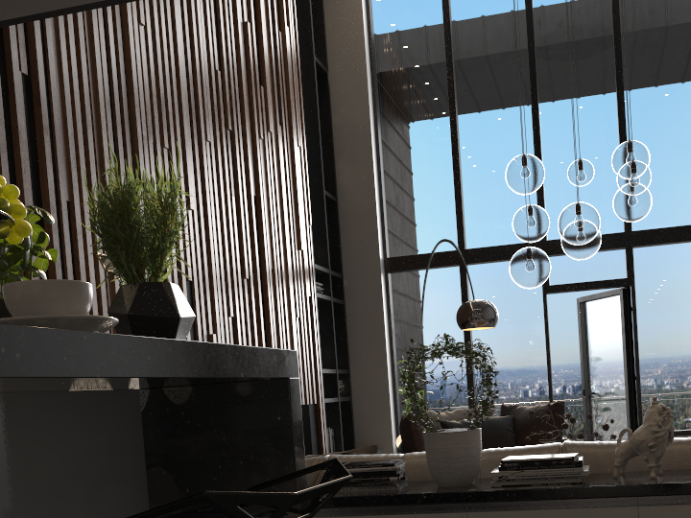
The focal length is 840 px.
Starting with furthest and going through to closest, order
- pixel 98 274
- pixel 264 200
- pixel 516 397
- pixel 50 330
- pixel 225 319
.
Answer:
pixel 516 397
pixel 264 200
pixel 225 319
pixel 98 274
pixel 50 330

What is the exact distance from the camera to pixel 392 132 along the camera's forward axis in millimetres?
9573

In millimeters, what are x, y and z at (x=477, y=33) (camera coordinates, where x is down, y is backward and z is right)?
(-2332, -9443, 1405)

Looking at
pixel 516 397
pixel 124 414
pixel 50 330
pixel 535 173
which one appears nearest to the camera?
pixel 50 330

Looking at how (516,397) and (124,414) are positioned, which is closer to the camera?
(124,414)

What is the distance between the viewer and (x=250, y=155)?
661 centimetres

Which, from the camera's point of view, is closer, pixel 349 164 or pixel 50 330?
pixel 50 330

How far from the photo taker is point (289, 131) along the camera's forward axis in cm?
762

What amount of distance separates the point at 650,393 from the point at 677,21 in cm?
372

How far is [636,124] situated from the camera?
347 inches

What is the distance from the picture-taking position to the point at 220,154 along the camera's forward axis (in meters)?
6.11

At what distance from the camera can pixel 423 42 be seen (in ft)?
31.5

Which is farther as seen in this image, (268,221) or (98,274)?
(268,221)

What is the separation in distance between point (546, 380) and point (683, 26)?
376cm

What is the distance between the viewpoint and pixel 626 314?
8564 millimetres

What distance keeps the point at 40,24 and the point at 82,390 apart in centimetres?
338

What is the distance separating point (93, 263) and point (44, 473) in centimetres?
325

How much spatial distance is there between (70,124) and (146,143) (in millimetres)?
733

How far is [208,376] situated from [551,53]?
8.63 meters

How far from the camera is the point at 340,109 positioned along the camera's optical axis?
374 inches

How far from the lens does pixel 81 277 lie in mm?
4269

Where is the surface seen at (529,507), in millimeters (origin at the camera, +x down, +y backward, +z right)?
(841, -2754, 629)

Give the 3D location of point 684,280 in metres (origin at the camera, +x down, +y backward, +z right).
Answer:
(0.20, -8.47, 3.44)
